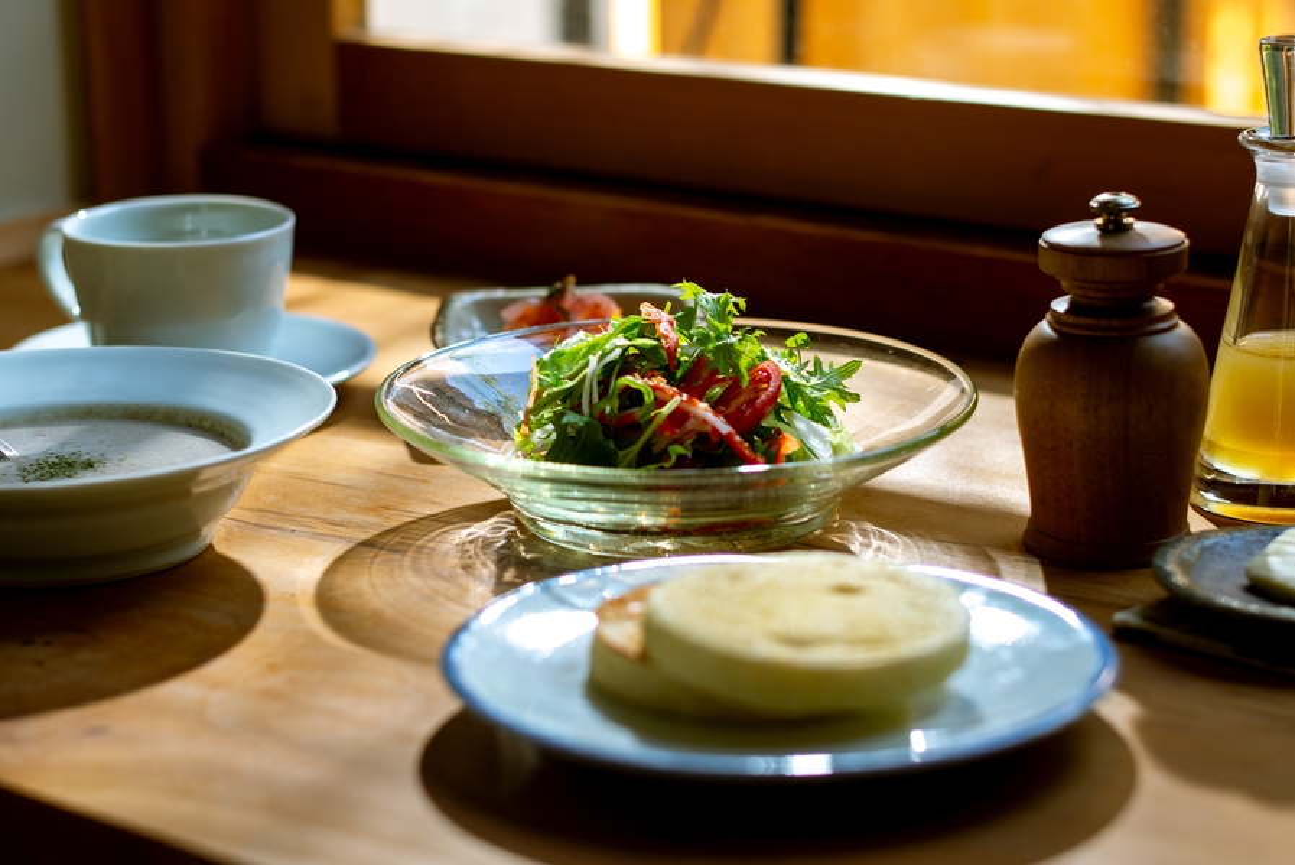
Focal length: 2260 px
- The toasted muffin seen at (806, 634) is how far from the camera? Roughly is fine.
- 629 mm
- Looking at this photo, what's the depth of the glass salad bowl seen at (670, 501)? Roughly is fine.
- 755 mm
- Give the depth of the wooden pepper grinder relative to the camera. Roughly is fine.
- 751 mm
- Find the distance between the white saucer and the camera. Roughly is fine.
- 1019 mm
